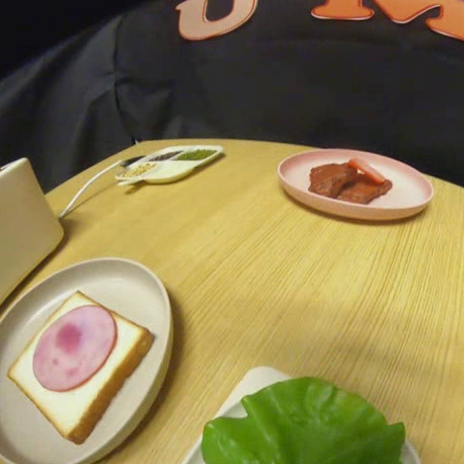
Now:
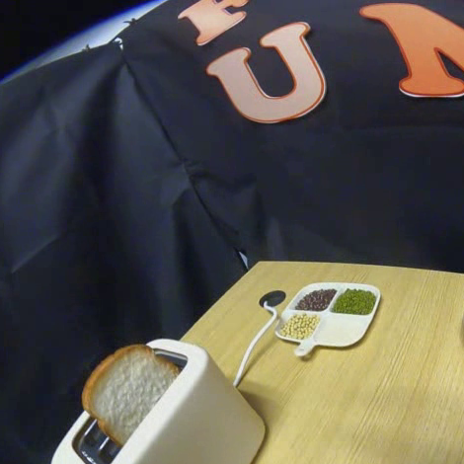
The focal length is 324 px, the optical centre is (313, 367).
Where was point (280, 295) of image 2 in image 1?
[141, 158]
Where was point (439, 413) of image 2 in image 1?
[221, 226]
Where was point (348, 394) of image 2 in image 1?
[146, 215]
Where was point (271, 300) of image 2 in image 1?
[131, 161]
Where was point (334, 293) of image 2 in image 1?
[183, 151]
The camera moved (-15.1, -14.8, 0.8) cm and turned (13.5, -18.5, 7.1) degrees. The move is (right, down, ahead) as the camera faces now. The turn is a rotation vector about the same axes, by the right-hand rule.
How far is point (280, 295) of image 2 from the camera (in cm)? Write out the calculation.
Match in image 1: (141, 158)
Lens distortion: too large to triangulate
Depth by eye ≈ 61.2 cm
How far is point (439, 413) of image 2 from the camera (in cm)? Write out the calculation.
Match in image 1: (221, 226)
Lens distortion: too large to triangulate
Depth by eye ≈ 34.8 cm
